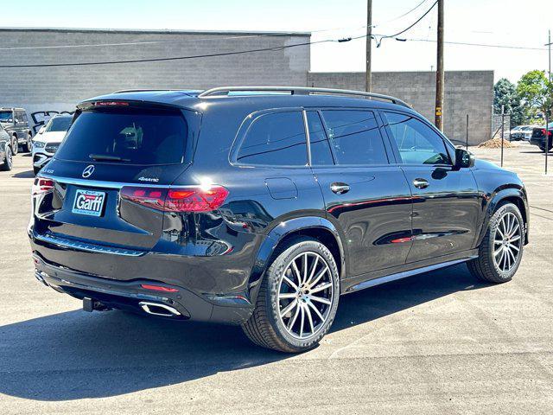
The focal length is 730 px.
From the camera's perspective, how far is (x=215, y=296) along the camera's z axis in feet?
15.4

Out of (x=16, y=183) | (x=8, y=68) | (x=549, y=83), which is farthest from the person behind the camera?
(x=549, y=83)

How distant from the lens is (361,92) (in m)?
6.24

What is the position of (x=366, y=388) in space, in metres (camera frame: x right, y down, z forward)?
(0.56, 1.11, 4.52)

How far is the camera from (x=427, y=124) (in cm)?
673

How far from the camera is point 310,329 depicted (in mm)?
5309

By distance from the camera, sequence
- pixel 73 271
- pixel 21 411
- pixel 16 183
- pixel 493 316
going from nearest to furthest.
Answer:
pixel 21 411, pixel 73 271, pixel 493 316, pixel 16 183

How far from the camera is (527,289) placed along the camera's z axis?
23.6ft

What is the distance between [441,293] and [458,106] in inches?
1635

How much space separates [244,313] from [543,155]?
3318 centimetres

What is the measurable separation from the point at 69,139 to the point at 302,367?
2.35 meters

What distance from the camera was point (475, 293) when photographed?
7.05 metres

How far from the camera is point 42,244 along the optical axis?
5188mm

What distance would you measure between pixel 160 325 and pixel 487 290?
10.7 ft

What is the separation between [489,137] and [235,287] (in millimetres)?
45194

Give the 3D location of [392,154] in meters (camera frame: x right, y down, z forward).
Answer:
(0.97, -0.44, 6.14)

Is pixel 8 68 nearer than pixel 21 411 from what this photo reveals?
No

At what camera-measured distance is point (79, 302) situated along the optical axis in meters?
6.62

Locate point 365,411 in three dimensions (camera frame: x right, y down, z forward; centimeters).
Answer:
(50, 116, 416)

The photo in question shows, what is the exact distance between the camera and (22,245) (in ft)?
31.3

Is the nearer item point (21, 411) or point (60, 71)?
point (21, 411)

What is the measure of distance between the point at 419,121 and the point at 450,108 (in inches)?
1634

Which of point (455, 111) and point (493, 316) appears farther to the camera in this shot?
point (455, 111)
